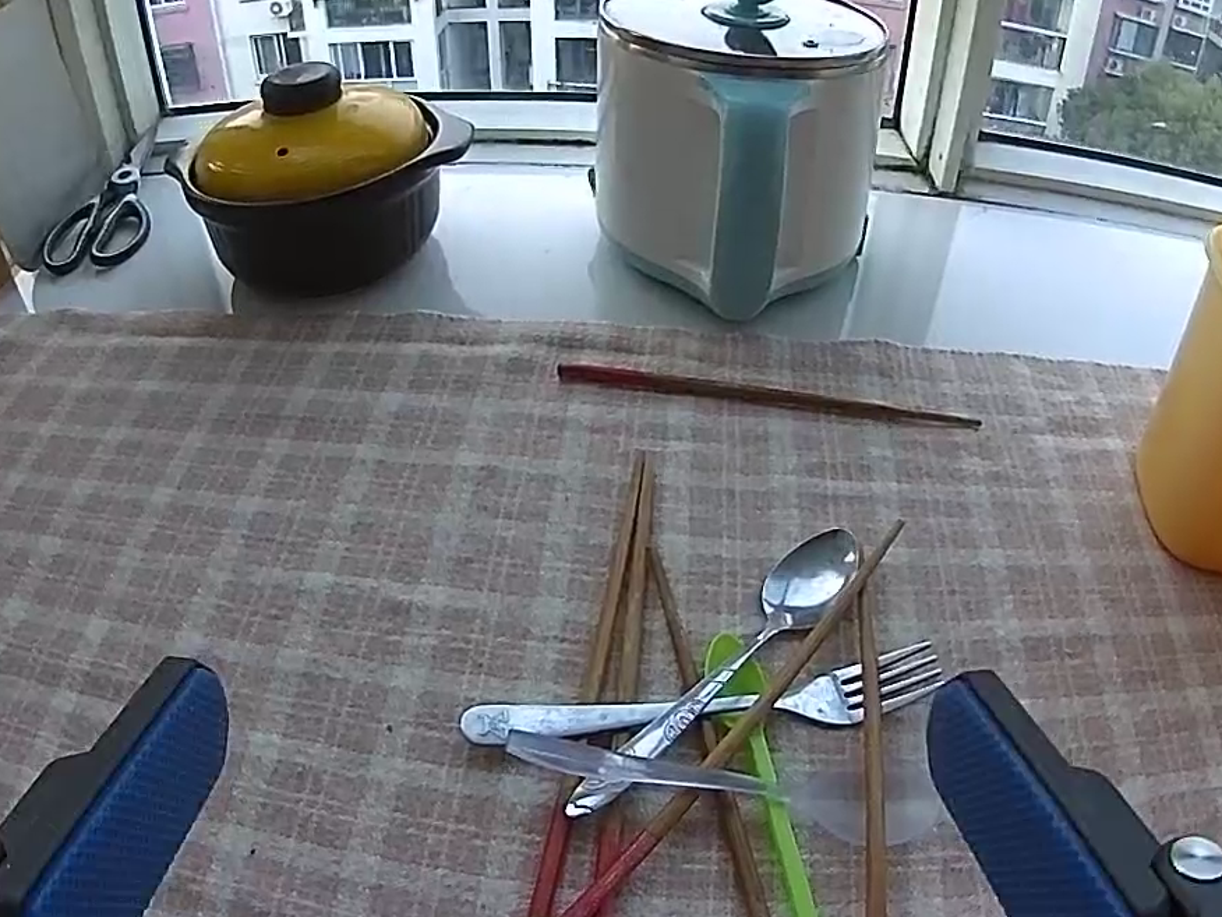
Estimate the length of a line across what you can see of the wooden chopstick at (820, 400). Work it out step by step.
Real size ≈ 22.2 cm
Edge pixels: (556, 370), (979, 419)
Apparent size = sqrt((979 - 556)^2 + (419 - 370)^2) = 426 px
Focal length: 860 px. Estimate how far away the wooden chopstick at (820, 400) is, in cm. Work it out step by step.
Distance = focal length * real size / apparent size = 860 * 22.2 / 426 = 44.8 cm
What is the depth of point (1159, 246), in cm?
56.0
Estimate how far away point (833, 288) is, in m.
0.504
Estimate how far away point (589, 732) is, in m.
0.293
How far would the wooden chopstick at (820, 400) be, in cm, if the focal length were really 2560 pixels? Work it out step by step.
Distance = focal length * real size / apparent size = 2560 * 22.2 / 426 = 133.4 cm
